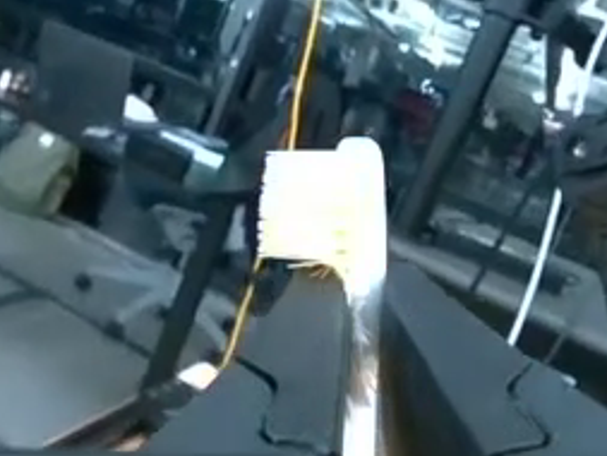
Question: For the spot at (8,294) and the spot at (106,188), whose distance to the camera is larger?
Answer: the spot at (106,188)

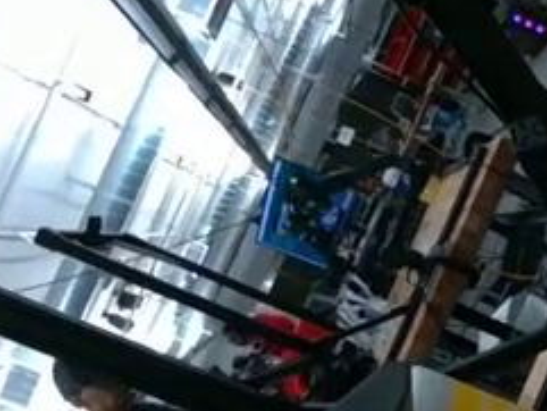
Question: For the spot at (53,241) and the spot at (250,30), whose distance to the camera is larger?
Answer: the spot at (250,30)

